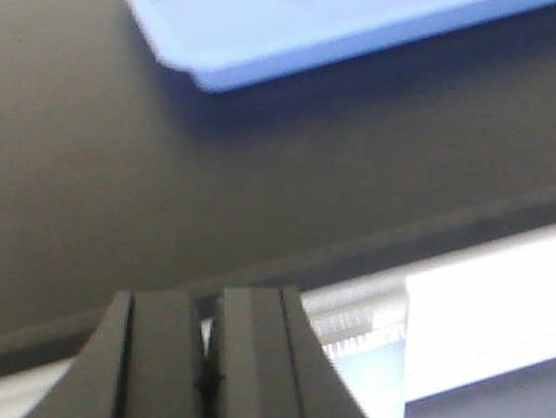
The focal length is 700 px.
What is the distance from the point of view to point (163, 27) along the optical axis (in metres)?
0.434

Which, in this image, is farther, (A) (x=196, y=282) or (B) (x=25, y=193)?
(B) (x=25, y=193)

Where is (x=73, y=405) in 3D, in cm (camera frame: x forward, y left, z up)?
(8.3, 2.4, -2.3)

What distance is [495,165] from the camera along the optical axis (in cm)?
35.3

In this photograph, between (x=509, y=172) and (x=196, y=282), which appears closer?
(x=196, y=282)

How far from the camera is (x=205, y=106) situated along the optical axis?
41.2 centimetres

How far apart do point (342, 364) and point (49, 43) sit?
0.990 ft

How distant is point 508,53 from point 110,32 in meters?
0.269

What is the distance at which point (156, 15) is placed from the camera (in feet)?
1.468

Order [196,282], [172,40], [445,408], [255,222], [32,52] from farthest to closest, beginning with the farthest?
[445,408]
[32,52]
[172,40]
[255,222]
[196,282]

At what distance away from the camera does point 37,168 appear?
1.239 feet

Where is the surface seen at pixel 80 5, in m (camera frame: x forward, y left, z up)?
(0.541, 0.157, 0.163)

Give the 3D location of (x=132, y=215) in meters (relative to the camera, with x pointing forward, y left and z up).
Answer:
(0.341, 0.071, -0.003)

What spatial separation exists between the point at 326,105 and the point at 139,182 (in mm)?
117

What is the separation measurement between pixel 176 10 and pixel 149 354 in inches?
17.85

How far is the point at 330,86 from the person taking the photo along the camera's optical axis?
417mm

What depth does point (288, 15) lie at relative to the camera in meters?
0.495

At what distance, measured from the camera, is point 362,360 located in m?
0.411

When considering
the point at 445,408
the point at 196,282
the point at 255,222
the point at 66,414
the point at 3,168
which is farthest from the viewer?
the point at 445,408

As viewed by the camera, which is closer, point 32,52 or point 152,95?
point 152,95

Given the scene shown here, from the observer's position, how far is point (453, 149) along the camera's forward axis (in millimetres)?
365

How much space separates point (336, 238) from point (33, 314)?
0.137m

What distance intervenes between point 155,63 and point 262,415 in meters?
0.399
